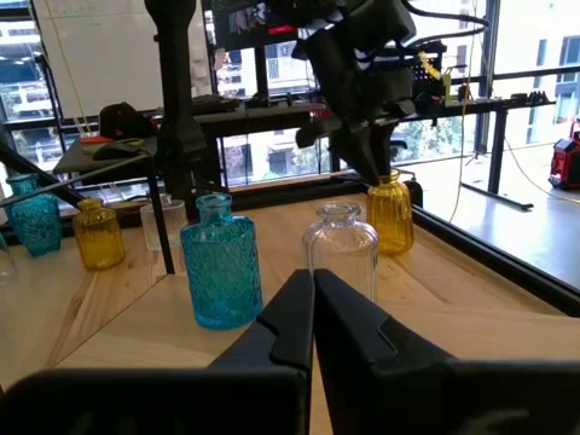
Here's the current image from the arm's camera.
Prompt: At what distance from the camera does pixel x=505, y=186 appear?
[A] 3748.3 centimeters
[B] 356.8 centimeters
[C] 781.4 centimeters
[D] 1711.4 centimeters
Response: [B] 356.8 centimeters

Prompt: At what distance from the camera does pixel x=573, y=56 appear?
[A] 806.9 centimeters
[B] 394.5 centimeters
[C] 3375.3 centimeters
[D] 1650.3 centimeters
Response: [B] 394.5 centimeters

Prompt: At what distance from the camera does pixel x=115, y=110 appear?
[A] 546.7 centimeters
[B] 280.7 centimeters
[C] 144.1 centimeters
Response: [C] 144.1 centimeters

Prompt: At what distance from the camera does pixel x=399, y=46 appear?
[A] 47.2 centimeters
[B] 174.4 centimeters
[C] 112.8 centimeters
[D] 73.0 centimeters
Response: [A] 47.2 centimeters

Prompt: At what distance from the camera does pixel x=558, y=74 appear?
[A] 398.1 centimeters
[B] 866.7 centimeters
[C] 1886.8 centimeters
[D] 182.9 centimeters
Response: [A] 398.1 centimeters

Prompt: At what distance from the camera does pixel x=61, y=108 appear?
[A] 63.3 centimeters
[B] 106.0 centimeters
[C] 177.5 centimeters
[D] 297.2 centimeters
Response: [D] 297.2 centimeters

